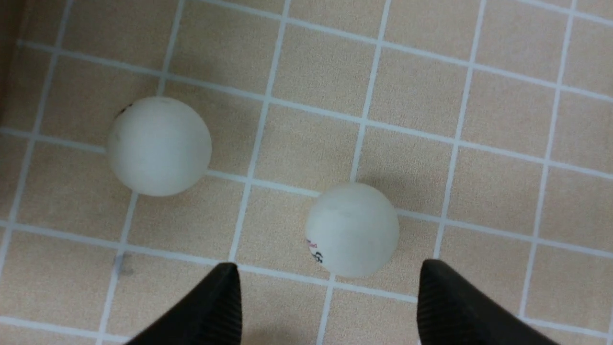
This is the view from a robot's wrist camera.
The range from the camera to the spot at [374, 107] is eight inches.
Of the spot at [557, 65] and the spot at [195, 131], the shallower in depth is the spot at [195, 131].
From the spot at [195, 131] to the spot at [456, 216] it is five inches.
Going straight from the spot at [395, 54] to the spot at [374, 107] covers one inch.
Seen from the camera, the spot at [388, 107] lies at a depth of eight inches.
In camera coordinates, the spot at [456, 216] has a depth of eight inches.
